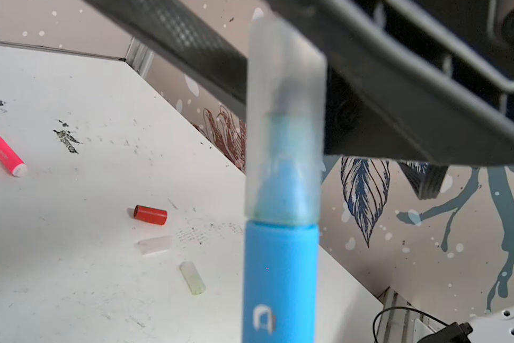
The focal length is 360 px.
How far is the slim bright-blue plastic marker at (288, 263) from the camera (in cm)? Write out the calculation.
Real size ≈ 1.3 cm
Endpoints: (244, 262), (316, 264)
Apparent size = sqrt((316 - 244)^2 + (264 - 262)^2) = 72 px
Distance = focal length * real size / apparent size = 360 * 1.3 / 72 = 6.5 cm
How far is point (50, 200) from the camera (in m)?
0.394
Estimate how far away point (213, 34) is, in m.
0.076
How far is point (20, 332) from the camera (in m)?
0.281
